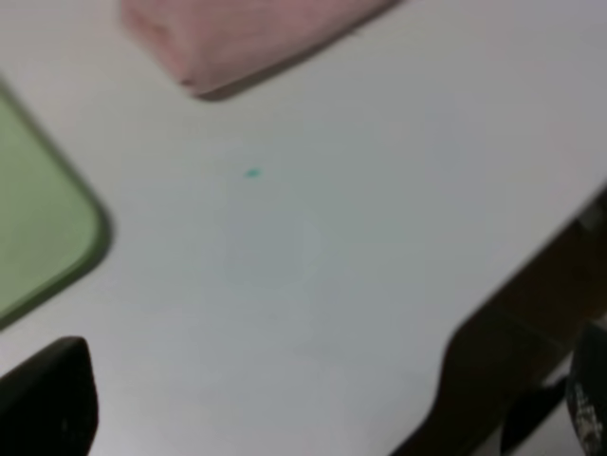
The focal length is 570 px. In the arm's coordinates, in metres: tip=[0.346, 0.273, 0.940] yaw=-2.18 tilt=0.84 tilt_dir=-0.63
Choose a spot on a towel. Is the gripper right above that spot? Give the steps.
Towel: at (211, 43)
Where the gripper would land: (308, 445)
Gap right in the picture ≈ -0.060 m
Gap up in the picture ≈ 0.243 m
Picture right, in the arm's axes = (cos(yaw), sin(yaw)) = (cos(-2.18), sin(-2.18)) = (-0.572, -0.820)
Picture up, in the arm's axes = (-sin(yaw), cos(yaw)) = (0.820, -0.572)
Move = gap right × picture right + gap up × picture up = -0.060 × (-0.572, -0.820) + 0.243 × (0.820, -0.572) = (0.234, -0.090) m
New position = tip + move = (0.346, 0.273) + (0.234, -0.090) = (0.580, 0.183) m
Distance to move = √(0.234² + (-0.090)²) = 0.251 m
Lined up (within 0.02 m)? 0.251 ≥ 0.02, so no
